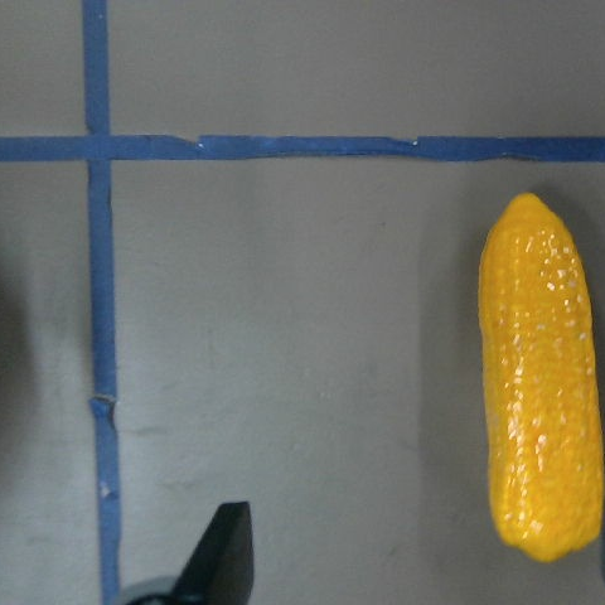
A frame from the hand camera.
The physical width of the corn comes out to 1.5in.
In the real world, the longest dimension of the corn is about 5.3in.
